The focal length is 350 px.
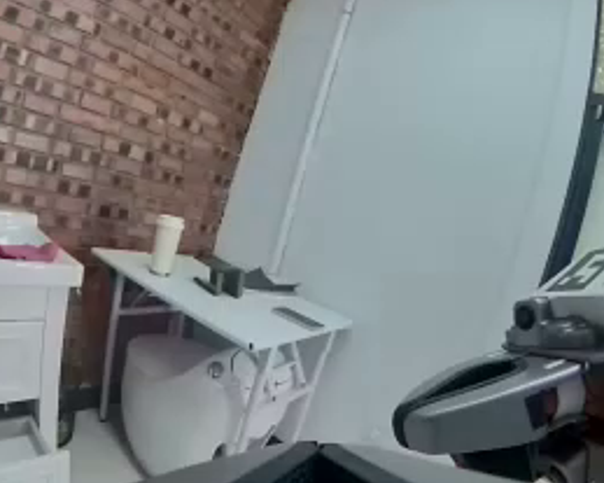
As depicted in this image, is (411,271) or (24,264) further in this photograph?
(411,271)

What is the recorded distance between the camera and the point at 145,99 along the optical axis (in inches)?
58.02

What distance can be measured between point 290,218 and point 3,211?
1.240 metres

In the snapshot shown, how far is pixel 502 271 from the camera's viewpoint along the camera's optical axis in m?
1.228

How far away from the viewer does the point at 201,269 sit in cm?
145.2

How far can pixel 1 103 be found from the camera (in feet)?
3.283

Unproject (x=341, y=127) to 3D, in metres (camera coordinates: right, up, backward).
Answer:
(0.192, 0.564, -1.686)

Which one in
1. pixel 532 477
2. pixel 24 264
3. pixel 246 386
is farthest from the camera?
pixel 246 386

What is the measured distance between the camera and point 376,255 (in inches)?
59.31

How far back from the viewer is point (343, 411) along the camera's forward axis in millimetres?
1452

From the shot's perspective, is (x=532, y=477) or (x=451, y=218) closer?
(x=532, y=477)

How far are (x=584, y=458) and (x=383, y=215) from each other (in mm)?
1395

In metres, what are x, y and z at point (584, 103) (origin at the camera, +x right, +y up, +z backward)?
(1.102, 0.564, -1.118)

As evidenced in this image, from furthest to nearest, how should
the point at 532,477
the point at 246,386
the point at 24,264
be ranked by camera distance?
the point at 246,386 > the point at 24,264 > the point at 532,477

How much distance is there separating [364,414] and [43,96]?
1827mm

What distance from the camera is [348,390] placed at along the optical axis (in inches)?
57.46

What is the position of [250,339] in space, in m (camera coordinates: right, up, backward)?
(-0.141, -0.266, -0.925)

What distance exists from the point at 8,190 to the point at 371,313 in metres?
1.528

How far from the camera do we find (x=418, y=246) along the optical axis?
4.655 ft

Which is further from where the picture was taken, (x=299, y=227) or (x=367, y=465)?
(x=299, y=227)

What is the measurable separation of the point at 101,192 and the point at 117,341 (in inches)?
26.75

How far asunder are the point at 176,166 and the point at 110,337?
0.867 m

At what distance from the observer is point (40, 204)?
120.3cm
